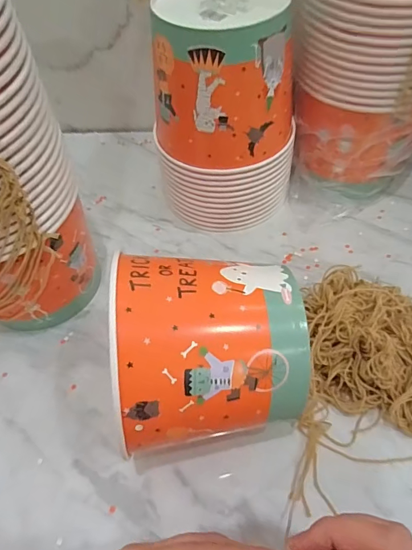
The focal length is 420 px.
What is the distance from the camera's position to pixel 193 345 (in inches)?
10.87

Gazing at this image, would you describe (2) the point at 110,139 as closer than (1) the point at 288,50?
No

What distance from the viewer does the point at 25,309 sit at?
1.363 feet

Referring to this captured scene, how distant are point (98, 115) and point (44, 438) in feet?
1.53

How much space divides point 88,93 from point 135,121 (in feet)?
0.25

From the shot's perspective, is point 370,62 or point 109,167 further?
point 109,167

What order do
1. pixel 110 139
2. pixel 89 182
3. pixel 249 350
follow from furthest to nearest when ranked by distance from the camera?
pixel 110 139 > pixel 89 182 > pixel 249 350

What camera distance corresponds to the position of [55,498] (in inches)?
13.81

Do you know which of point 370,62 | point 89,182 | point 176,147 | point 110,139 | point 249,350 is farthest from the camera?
point 110,139

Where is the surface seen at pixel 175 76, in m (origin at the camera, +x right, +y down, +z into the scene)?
(-0.028, -0.185, 0.401)

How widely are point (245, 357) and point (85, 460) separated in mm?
198

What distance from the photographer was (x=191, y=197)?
498mm

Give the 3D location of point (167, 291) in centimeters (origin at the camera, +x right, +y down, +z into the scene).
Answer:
(-2.6, 1.2, 28.9)

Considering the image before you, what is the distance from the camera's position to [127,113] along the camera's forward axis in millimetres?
642

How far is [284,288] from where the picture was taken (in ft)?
1.01

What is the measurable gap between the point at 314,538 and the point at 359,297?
0.776ft

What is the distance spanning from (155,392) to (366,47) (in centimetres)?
35.8

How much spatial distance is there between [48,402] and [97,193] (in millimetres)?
290

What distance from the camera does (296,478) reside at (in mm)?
347

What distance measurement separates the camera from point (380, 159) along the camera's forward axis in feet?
1.57

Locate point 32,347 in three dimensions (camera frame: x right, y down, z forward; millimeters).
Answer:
(-185, 78, 447)

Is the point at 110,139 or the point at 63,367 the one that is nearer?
the point at 63,367

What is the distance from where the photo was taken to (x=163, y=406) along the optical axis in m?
0.28
